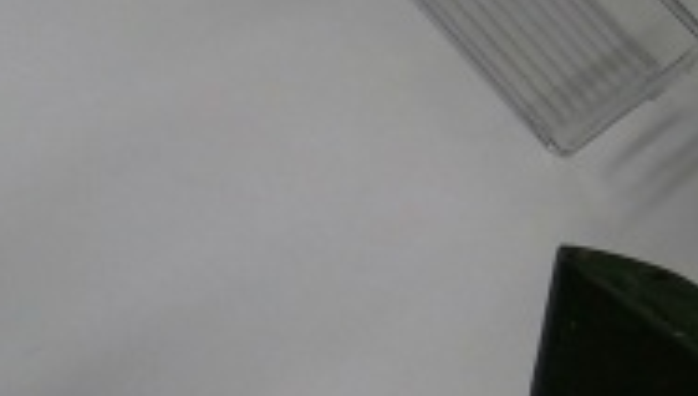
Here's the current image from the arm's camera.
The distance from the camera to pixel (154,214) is 256 mm.
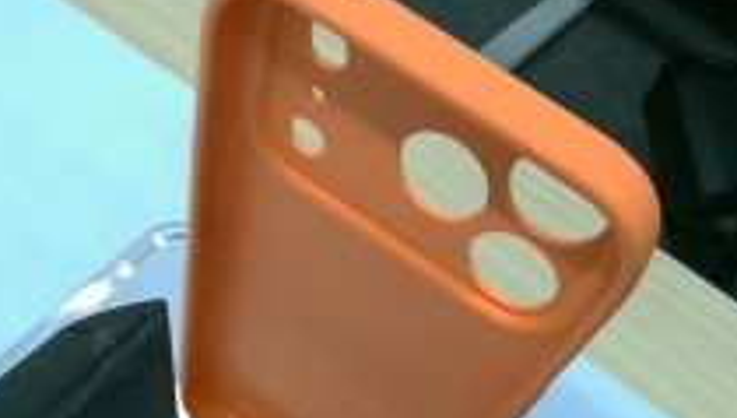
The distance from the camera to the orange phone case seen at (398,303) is 148 mm.
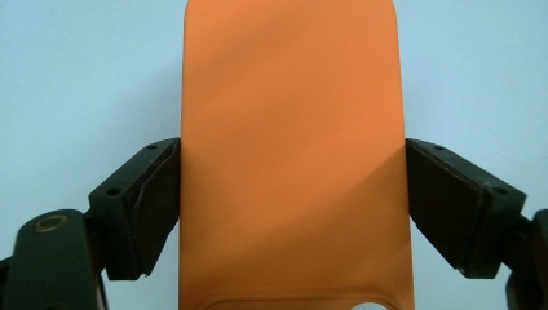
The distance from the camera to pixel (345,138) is 86 mm.
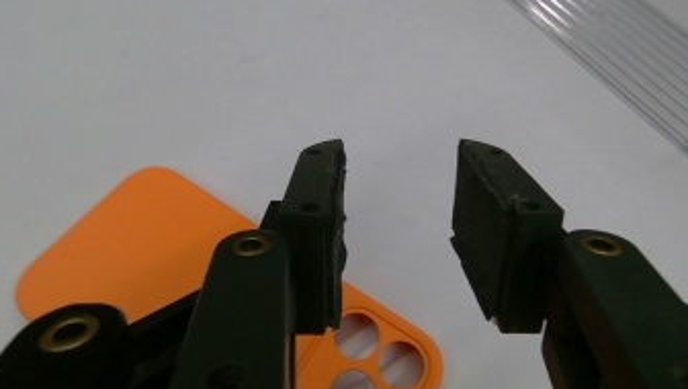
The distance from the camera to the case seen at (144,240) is 180 mm.
